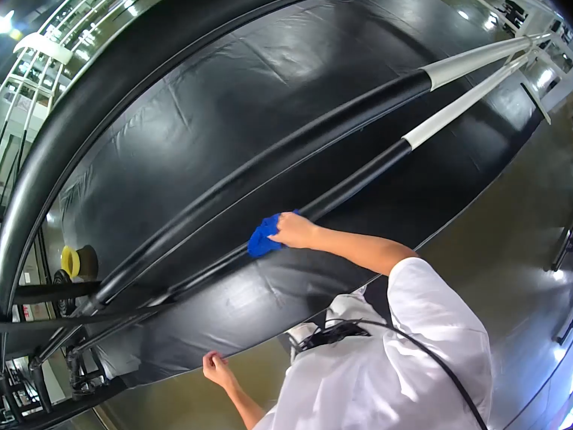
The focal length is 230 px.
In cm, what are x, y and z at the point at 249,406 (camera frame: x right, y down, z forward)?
(-9.9, 52.3, 47.0)

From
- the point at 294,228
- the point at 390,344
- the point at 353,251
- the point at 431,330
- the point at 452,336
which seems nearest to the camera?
the point at 452,336

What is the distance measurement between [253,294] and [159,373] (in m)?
0.955

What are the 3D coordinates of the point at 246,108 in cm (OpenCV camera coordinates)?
(-22.4, -60.8, 120.0)

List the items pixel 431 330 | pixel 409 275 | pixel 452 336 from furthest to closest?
1. pixel 409 275
2. pixel 431 330
3. pixel 452 336

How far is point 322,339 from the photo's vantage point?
1.794ft

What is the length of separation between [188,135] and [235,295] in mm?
974

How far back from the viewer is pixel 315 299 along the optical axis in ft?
3.397

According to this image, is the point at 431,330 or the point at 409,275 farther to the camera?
the point at 409,275

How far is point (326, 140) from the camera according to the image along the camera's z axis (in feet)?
1.247

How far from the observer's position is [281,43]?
135.2cm

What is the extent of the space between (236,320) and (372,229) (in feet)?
4.175

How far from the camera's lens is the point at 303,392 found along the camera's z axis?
29.5cm

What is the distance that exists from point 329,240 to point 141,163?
1.347m

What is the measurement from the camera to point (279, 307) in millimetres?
1050

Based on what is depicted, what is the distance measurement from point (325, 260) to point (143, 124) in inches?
59.70

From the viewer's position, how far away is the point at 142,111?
1.376 m

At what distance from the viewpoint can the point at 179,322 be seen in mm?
1074

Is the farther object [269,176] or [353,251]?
[353,251]

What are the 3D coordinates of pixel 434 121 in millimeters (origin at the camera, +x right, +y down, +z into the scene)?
(506, -327, 630)

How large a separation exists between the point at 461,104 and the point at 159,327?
1.813 meters

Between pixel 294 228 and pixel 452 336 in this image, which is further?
pixel 294 228

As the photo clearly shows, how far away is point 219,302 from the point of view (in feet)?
3.622
